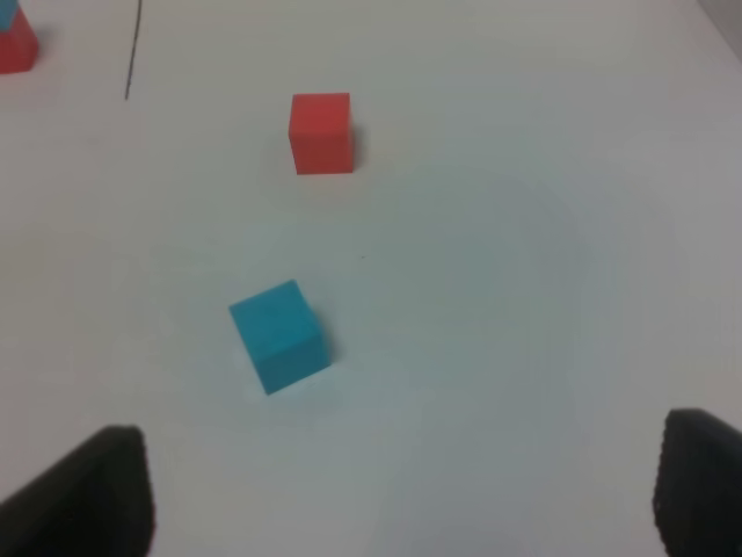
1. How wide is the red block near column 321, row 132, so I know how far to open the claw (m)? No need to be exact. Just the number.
0.04
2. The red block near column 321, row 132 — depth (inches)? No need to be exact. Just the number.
19
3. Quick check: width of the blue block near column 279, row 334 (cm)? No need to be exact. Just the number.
4
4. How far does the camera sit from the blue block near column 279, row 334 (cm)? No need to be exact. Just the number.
38
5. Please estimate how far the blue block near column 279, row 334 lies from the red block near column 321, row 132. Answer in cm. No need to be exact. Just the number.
16
